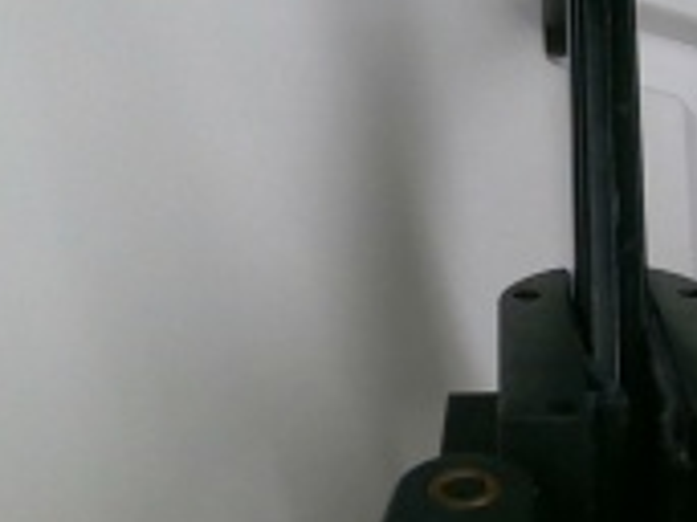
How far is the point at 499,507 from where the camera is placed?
66 millimetres

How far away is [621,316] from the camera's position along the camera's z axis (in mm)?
90

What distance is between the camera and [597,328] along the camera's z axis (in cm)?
9.1

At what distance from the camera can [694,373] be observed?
7.9 centimetres
